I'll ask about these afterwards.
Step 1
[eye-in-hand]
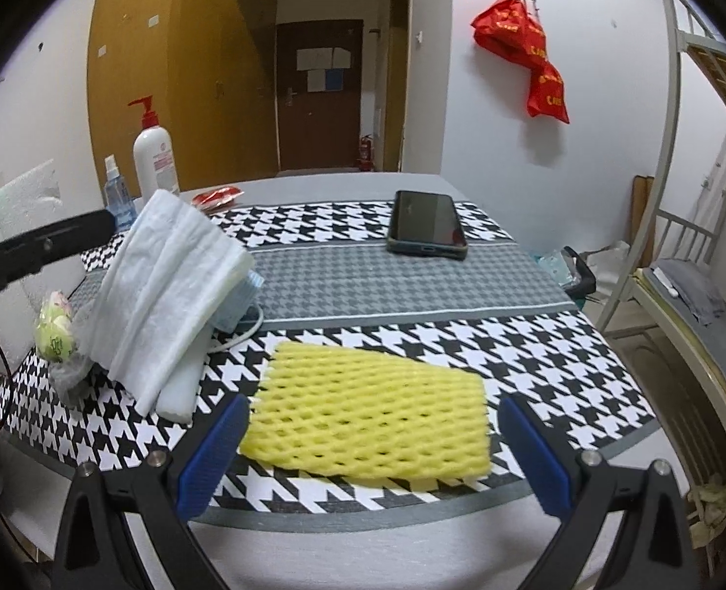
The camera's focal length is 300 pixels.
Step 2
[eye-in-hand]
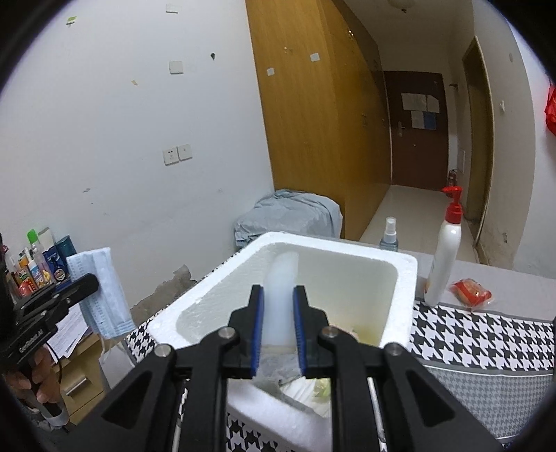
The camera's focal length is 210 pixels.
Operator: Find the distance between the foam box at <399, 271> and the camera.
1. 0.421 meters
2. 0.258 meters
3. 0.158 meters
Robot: 3.
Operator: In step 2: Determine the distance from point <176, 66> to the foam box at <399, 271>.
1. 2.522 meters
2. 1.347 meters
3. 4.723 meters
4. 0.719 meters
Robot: 2.
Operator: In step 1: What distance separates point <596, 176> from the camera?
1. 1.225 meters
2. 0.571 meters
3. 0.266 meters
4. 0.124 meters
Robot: 1.
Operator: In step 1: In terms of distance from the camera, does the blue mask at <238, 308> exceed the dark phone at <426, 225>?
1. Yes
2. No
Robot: 2.
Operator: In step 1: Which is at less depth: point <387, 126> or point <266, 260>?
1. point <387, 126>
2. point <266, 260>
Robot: 2.
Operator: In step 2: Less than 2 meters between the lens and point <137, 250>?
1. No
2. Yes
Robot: 2.
